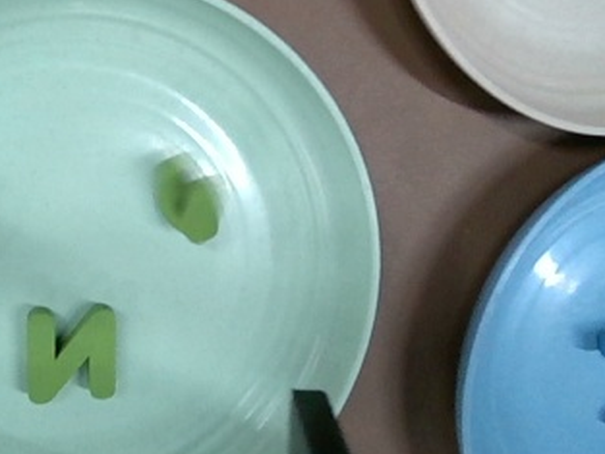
Q: Let me know the depth of the spot at x=209, y=211. Give it in mm.
A: 247 millimetres
Q: distance from camera to the spot at x=180, y=132 (mm)?
A: 248 millimetres
Q: Find the distance between the spot at x=209, y=211 and the spot at x=68, y=240. Give it in mm.
A: 48 millimetres
